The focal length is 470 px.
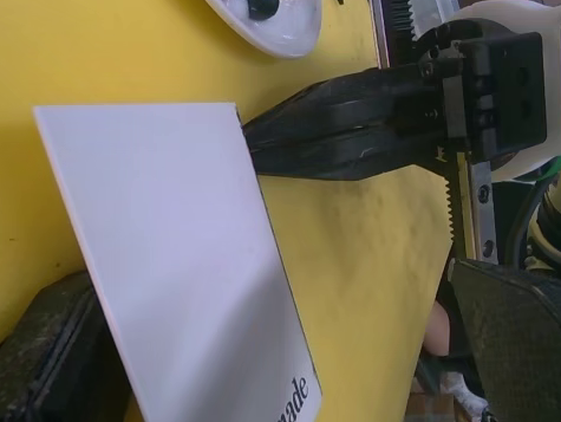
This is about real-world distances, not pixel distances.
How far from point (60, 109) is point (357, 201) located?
16.1 centimetres

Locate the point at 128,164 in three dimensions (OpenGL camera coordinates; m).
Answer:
(-0.024, 0.007, -0.073)

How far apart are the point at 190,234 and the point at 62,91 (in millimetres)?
38

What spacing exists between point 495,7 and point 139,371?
0.521ft

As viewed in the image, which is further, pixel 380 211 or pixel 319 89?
pixel 380 211

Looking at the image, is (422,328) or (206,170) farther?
(422,328)

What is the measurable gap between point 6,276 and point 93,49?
0.053 m

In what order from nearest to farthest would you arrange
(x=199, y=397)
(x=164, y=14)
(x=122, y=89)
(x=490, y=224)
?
1. (x=199, y=397)
2. (x=122, y=89)
3. (x=164, y=14)
4. (x=490, y=224)

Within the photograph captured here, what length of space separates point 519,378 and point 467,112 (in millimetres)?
87

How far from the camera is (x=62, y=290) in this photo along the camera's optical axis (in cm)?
7.1

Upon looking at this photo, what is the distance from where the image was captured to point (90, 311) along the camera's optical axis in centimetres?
6.6

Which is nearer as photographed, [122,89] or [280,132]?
[122,89]

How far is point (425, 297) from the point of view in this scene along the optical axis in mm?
277

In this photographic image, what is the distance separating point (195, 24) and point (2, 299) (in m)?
0.095

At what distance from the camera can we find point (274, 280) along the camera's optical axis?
0.348ft

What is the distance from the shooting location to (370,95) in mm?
133

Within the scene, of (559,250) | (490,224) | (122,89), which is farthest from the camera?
(559,250)

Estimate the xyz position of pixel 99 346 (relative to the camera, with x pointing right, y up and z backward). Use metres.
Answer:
(-0.026, -0.020, -0.065)

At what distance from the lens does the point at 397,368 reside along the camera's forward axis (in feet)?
0.703

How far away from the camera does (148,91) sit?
10.9 cm

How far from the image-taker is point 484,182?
149 mm

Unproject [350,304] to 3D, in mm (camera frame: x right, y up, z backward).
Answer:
(27, -37, -183)

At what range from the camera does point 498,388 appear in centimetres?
8.2
